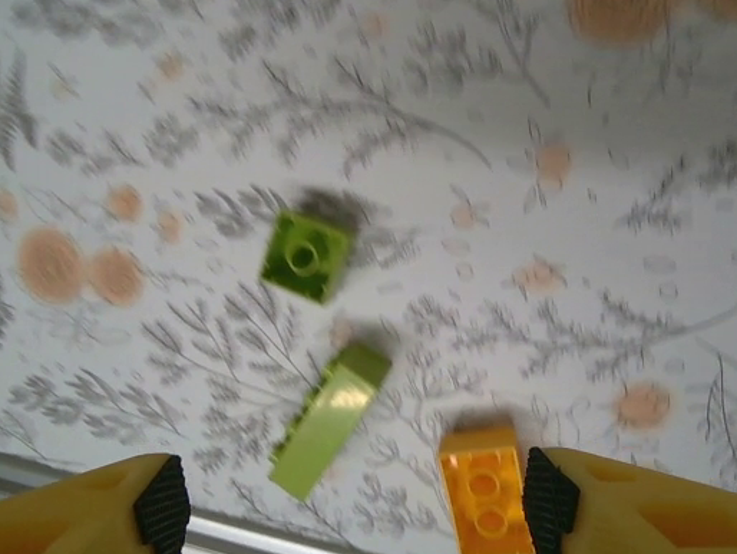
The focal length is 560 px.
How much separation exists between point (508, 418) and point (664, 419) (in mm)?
62

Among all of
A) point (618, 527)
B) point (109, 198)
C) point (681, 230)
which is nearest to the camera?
point (618, 527)

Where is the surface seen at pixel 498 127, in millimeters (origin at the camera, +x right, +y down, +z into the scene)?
(53, -61, 228)

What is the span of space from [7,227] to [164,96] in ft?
0.384

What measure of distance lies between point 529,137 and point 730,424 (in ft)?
0.456

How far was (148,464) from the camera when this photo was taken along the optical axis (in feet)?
0.271

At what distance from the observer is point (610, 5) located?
0.697 feet

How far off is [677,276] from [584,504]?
177 mm

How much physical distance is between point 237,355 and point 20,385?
13.6 centimetres

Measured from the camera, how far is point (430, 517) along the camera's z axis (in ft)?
0.857

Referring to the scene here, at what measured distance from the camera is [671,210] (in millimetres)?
219

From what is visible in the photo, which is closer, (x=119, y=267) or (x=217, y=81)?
(x=217, y=81)

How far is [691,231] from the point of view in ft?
0.718

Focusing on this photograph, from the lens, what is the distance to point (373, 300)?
0.824 feet

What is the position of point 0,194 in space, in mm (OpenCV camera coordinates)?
(-196, -44, 287)

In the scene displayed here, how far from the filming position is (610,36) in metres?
0.214

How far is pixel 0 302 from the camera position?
29.8 cm

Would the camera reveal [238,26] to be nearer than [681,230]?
No

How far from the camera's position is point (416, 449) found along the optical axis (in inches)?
10.15

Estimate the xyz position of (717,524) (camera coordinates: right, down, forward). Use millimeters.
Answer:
(43, 30, 70)

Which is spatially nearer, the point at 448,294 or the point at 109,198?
the point at 448,294

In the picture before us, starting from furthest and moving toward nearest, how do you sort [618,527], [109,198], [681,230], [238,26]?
[109,198] > [238,26] > [681,230] > [618,527]

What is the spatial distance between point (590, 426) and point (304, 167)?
0.543ft
